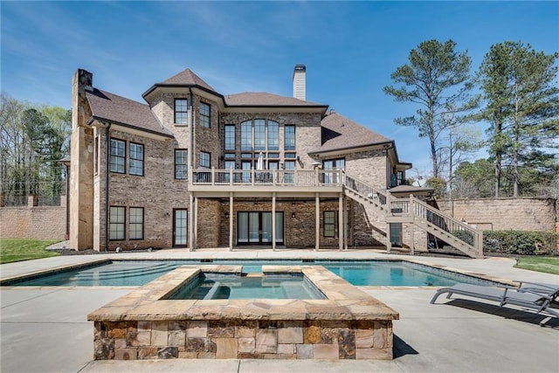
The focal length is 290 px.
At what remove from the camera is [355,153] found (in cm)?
1758

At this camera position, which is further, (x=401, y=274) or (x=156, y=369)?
(x=401, y=274)

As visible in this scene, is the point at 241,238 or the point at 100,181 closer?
the point at 100,181

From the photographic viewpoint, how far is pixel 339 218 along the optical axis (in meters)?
16.2

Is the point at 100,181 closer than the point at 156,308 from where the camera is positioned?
No

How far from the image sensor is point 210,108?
17.7 meters

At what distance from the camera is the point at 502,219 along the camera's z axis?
16.8 meters

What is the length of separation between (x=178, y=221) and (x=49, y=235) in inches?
490

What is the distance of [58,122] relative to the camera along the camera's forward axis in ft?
105

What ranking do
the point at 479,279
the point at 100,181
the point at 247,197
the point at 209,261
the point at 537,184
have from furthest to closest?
1. the point at 537,184
2. the point at 247,197
3. the point at 100,181
4. the point at 209,261
5. the point at 479,279

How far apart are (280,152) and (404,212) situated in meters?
8.39

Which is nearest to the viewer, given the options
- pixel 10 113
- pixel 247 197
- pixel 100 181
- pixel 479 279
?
pixel 479 279

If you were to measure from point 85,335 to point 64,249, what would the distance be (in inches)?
536

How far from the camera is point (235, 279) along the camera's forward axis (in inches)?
293

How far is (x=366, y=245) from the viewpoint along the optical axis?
1722 centimetres

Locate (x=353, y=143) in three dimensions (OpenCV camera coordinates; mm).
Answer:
(4496, -2607, 17453)

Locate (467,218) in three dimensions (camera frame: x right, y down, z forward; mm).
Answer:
(11650, 2000, 17734)

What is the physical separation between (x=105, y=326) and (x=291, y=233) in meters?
15.2

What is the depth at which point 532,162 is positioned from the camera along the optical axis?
74.5 ft

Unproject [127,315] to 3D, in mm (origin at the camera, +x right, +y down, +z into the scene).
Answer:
(-1764, 1505, 3336)

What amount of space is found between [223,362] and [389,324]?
200 cm

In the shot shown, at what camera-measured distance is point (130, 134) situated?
15.6 metres

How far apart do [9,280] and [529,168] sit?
103ft
